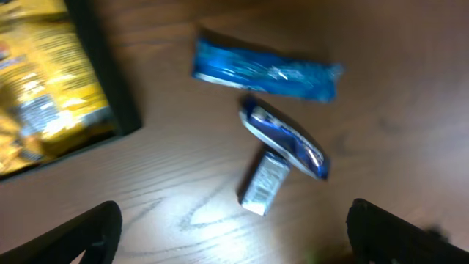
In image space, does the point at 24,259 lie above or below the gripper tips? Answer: Below
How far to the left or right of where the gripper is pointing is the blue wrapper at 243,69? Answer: 1.1 centimetres right
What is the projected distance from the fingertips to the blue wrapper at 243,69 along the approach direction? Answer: Around 19.8 centimetres
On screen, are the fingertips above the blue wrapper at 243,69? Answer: No
